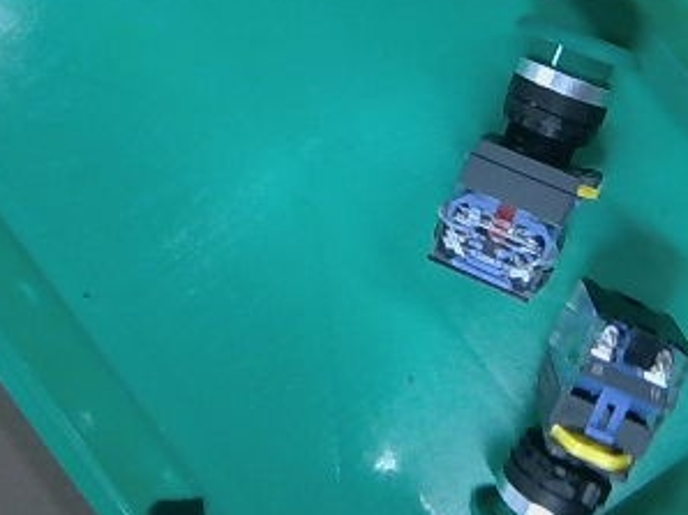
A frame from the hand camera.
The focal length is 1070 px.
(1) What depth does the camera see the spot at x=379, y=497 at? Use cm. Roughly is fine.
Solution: Roughly 36cm.
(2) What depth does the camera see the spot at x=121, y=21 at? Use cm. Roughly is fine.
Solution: Roughly 36cm.
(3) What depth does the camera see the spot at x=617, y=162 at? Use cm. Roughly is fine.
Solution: Roughly 32cm.
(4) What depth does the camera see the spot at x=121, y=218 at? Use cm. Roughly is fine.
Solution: Roughly 37cm.
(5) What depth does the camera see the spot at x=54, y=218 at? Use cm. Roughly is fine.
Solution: Roughly 37cm.
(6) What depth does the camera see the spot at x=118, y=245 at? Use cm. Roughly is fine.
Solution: Roughly 37cm.
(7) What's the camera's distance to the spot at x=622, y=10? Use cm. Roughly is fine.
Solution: Maybe 31cm.
